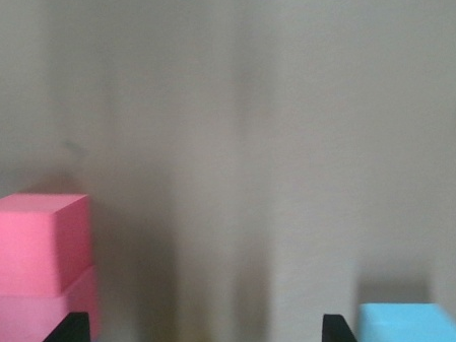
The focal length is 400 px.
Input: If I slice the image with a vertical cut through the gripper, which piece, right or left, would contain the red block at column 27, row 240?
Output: left
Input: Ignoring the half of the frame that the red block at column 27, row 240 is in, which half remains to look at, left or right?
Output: right
